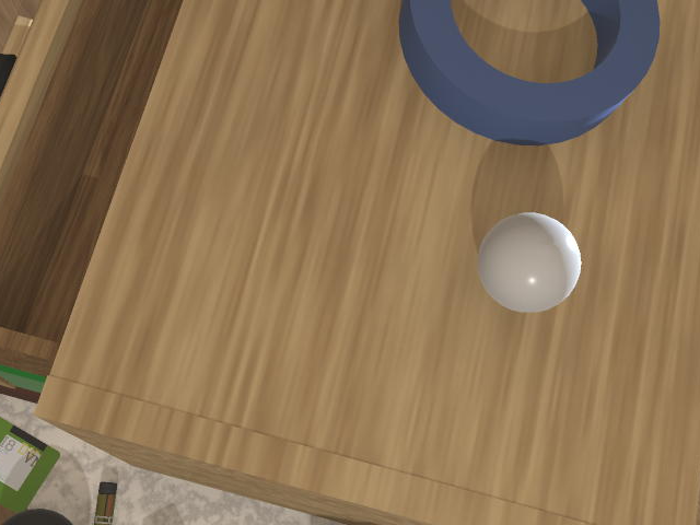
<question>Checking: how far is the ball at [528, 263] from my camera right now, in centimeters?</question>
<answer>32 centimetres</answer>
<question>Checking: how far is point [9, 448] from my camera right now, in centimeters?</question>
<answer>64 centimetres</answer>
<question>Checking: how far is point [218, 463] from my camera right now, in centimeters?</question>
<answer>32 centimetres</answer>
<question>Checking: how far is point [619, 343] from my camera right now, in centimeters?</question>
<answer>36 centimetres</answer>
